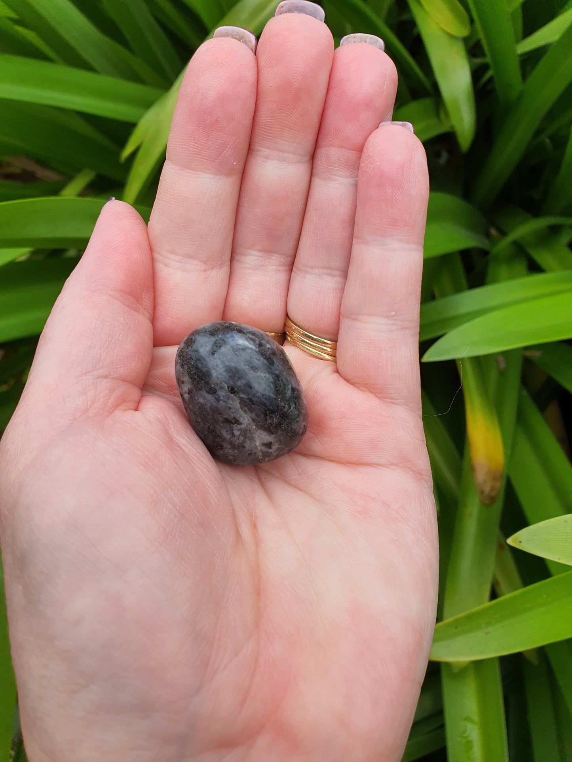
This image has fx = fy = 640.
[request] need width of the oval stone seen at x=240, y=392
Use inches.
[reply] The width of the oval stone seen at x=240, y=392 is 1.2 inches.
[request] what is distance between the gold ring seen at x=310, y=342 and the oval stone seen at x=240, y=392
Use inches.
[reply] Straight-line distance, the gold ring seen at x=310, y=342 to the oval stone seen at x=240, y=392: 1.2 inches.
